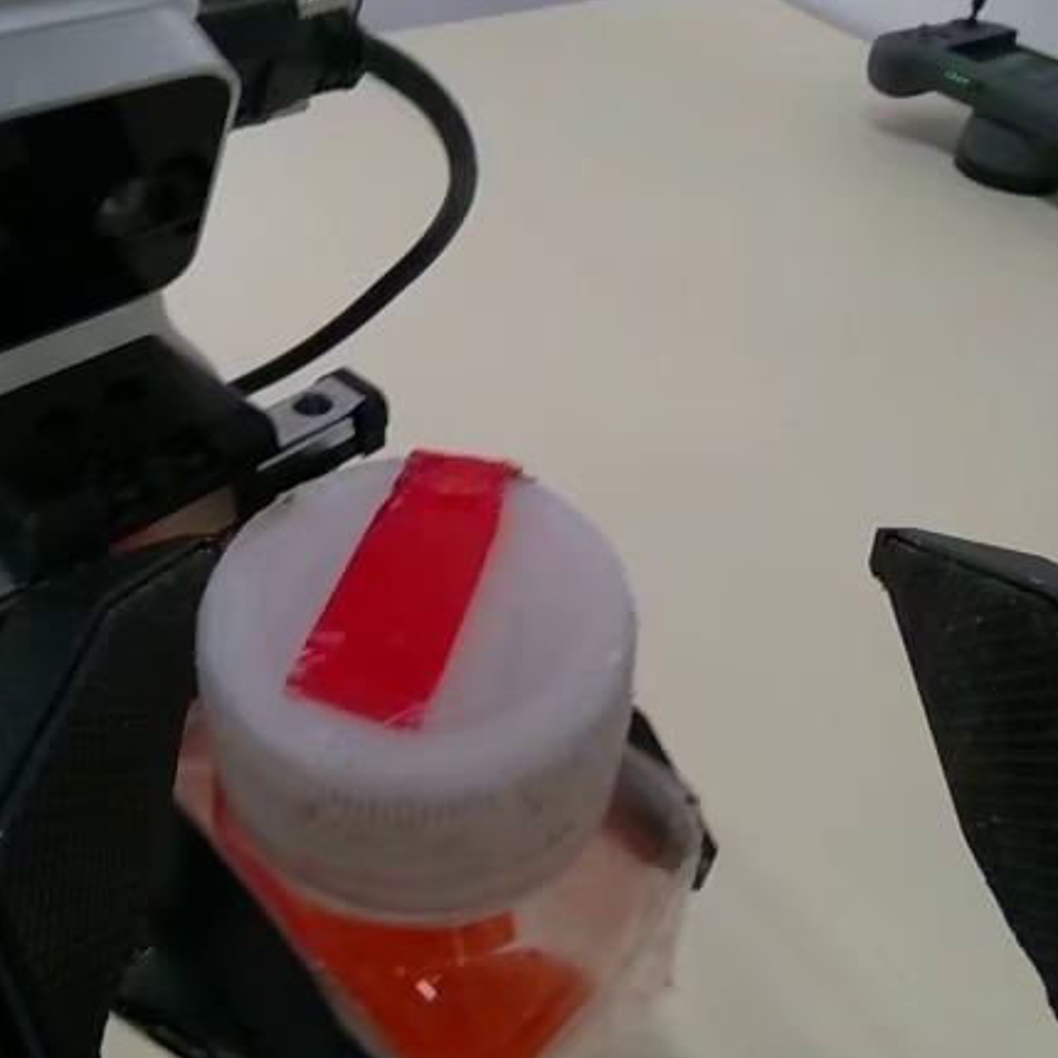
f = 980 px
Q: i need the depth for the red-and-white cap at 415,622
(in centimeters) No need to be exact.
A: 9 centimeters
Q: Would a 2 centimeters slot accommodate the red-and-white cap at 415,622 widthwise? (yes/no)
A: no
